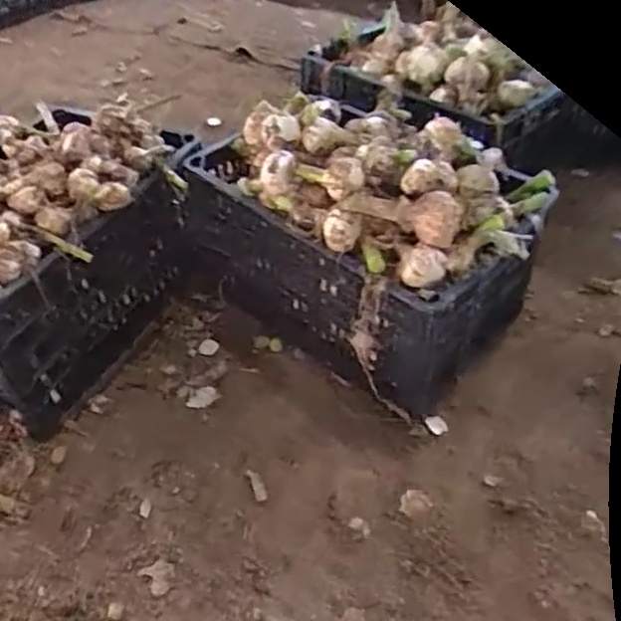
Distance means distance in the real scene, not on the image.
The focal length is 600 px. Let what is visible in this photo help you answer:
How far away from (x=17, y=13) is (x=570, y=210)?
6.150ft

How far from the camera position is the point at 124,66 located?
1.63 m

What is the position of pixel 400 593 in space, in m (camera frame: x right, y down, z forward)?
(0.098, 0.307, 0.647)

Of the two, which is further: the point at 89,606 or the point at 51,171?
the point at 51,171

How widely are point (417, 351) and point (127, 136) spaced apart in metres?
0.52

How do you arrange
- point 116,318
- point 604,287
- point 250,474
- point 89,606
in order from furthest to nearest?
point 604,287 > point 116,318 > point 250,474 > point 89,606

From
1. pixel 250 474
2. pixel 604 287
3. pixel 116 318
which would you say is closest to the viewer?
pixel 250 474

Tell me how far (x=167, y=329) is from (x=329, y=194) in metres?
0.39

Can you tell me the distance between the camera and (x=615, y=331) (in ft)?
2.97

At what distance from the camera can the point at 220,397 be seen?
833mm

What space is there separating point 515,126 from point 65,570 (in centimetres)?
94.3

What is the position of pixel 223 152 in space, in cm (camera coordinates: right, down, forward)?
(-13.0, -23.5, 89.1)

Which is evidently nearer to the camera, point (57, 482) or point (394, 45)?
point (57, 482)

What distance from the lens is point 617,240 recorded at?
109.6 centimetres

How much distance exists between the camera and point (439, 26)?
1.11m

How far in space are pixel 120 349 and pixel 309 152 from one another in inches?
15.82

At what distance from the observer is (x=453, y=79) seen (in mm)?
988

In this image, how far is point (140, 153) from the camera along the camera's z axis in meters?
0.84

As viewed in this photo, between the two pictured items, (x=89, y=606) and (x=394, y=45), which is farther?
(x=394, y=45)

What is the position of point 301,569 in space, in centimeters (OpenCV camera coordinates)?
(-1.1, 29.1, 67.1)

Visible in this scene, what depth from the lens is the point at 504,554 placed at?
663 mm

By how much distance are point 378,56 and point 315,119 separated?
403 millimetres

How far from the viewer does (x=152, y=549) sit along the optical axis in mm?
684
